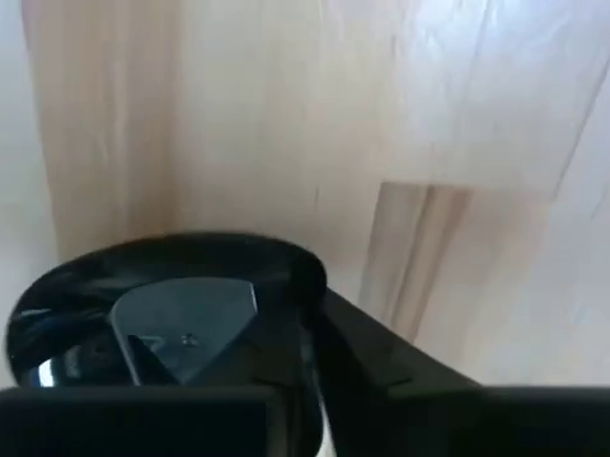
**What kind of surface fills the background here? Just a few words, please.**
Light, wood-grained planks

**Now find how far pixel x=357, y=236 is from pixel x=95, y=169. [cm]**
7.3 cm.

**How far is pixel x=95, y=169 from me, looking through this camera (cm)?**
10.7 cm.

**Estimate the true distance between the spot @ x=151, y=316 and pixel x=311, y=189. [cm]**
5.4 cm.

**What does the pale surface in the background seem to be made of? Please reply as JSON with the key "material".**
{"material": "wood"}

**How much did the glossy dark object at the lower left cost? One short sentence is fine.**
I can't tell its price from a photo.

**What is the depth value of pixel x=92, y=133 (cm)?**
10.4 cm.

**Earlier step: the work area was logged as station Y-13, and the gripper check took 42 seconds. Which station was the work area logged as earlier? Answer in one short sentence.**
The work area was logged as station Y-13.

